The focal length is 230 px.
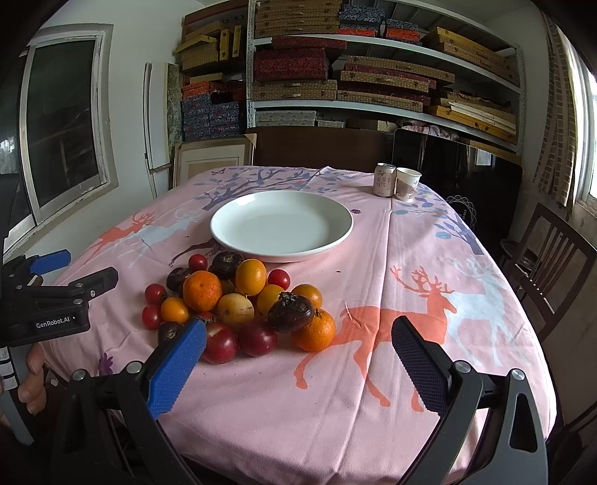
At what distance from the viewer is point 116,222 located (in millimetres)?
1108

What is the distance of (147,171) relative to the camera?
128.3 centimetres

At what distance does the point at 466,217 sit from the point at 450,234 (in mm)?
1064

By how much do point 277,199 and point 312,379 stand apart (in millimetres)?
404

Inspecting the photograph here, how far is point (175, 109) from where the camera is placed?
1.32 metres

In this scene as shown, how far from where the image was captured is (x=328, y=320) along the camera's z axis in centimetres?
21.9

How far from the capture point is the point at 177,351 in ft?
0.26

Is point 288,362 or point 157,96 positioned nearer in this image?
point 288,362

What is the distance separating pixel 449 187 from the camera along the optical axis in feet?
3.72

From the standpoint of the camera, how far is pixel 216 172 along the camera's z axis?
823 millimetres

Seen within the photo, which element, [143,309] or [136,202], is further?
[136,202]

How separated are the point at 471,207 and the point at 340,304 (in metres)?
1.39

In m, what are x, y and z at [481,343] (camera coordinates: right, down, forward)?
(0.224, 0.110, 0.202)

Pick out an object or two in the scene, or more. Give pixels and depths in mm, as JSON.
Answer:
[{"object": "empty white plate", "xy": [281, 224], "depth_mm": 448}, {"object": "drink can", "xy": [384, 179], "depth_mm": 589}, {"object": "paper cup", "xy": [407, 183], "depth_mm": 562}]

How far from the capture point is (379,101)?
1091 mm

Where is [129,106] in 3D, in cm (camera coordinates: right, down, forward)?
(-110.6, -96.0, 93.9)

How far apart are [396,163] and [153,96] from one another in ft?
5.51

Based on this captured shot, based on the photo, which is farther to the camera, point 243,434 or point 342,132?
point 342,132
